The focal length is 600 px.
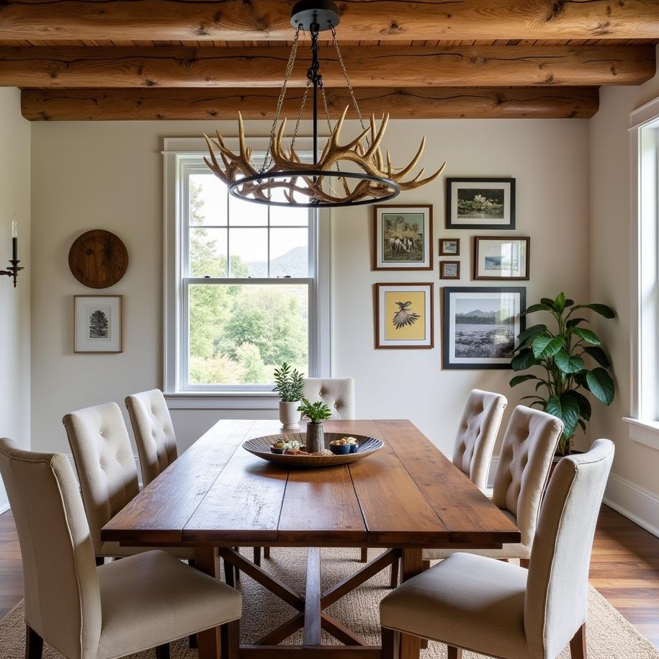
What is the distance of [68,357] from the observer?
440cm

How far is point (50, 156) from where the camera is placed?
4.40 meters

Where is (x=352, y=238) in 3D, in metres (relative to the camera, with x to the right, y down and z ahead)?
(0.17, -0.68, 4.46)

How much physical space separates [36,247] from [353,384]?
258 centimetres

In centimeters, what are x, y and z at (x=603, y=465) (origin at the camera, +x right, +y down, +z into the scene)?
(75, 37, 164)

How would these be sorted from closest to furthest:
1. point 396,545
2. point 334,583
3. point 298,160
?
1. point 396,545
2. point 298,160
3. point 334,583

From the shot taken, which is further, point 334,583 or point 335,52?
point 335,52

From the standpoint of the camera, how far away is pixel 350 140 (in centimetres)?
434

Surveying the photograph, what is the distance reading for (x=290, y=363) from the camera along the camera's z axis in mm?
4519

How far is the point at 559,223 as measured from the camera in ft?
14.8

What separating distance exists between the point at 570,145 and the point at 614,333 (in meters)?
1.46

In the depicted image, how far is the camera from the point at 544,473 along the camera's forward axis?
2150 millimetres

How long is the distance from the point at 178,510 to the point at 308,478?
550 mm

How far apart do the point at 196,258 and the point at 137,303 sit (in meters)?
0.56

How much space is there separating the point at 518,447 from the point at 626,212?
7.75 feet

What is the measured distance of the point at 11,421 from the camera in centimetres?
411

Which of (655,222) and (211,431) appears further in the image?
(655,222)

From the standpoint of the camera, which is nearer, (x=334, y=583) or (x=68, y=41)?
(x=334, y=583)

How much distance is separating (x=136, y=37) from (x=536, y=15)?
2.08m

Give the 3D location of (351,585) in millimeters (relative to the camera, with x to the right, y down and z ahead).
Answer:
(86, 988, 2286)

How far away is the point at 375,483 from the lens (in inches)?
81.2

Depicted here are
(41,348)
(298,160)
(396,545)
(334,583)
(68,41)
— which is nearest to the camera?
(396,545)

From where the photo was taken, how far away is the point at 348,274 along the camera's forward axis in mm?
4460
